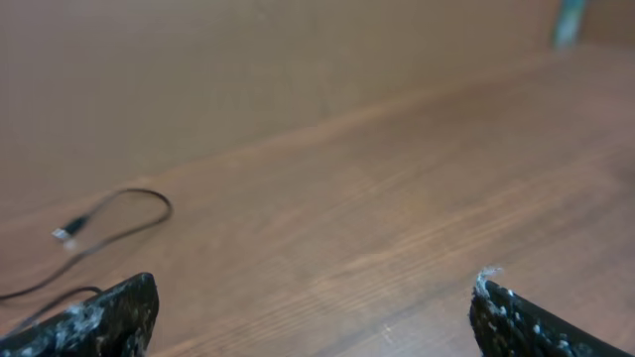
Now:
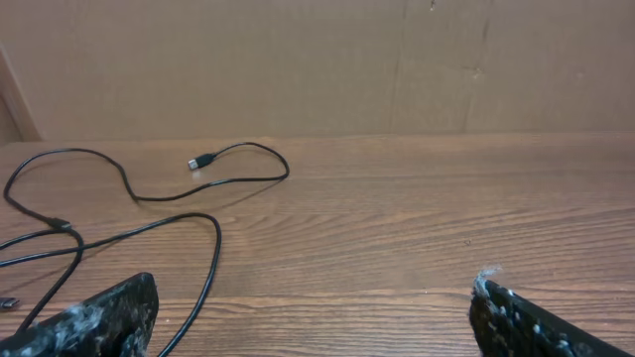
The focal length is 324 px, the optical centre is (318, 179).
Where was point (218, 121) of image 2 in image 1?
[80, 177]
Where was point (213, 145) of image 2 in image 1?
[83, 204]
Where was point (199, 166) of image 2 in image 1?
[71, 234]
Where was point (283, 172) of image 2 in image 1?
[165, 211]
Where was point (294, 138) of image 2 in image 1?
[170, 169]
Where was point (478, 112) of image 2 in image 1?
[335, 96]
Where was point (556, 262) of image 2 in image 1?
[411, 215]
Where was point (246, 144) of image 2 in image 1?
[120, 193]
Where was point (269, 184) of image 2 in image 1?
[153, 229]
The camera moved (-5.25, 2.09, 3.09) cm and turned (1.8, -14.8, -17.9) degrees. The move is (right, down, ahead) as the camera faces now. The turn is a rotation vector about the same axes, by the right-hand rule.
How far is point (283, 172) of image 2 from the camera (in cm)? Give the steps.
In image 1: (165, 211)
Lens distortion: small
With the camera's turn undone = (165, 211) rotated by (-1.8, 14.8, 17.9) degrees = (253, 186)
Shift in x = 253 - 283 = -30 px
Pixels from centre = 253 - 318 = -65 px
Depth = (focal length · move right - pixels from centre · move ahead) / shift = (324 · (-5.25) - (-65) · 3.09) / (-30) = (-1701 - (-200.85)) / (-30) = -1500.15 / (-30) = 50.0 cm
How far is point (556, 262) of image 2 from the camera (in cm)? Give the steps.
In image 1: (411, 215)
Lens distortion: small
With the camera's turn undone = (411, 215) rotated by (-1.8, 14.8, 17.9) degrees = (490, 274)
Shift in x = 490 - 556 = -66 px
Pixels from centre = 490 - 318 = 172 px
Depth = (focal length · move right - pixels from centre · move ahead) / shift = (324 · (-5.25) - 172 · 3.09) / (-66) = (-1701 - 531.48) / (-66) = -2232.48 / (-66) = 33.8 cm
